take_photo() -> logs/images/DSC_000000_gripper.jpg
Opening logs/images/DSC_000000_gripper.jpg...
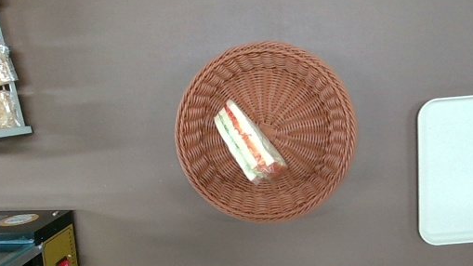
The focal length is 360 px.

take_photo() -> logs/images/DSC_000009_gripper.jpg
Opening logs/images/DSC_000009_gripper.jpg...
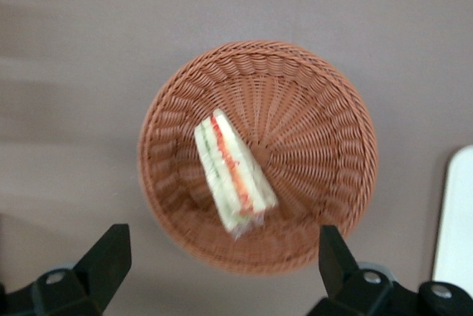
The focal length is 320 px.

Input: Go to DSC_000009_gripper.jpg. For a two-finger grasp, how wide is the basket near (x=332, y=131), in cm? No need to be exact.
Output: 29 centimeters
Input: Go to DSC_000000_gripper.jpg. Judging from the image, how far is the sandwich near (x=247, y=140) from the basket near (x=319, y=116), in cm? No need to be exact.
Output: 15 centimeters
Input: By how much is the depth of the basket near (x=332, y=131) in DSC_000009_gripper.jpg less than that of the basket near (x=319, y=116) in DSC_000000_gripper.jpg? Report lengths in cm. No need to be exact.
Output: 18 centimeters
